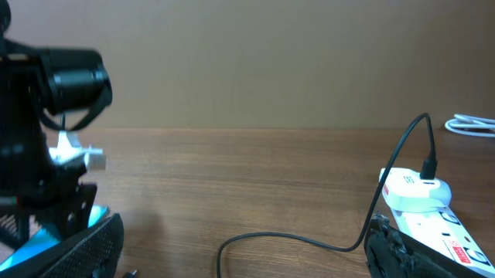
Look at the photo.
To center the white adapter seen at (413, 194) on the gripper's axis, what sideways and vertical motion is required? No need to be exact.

Aligning the claw with the white adapter seen at (413, 194) in gripper coordinates takes 20 cm to the right and 11 cm down.

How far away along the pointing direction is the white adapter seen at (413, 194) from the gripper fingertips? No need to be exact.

About 17 cm, forward only.

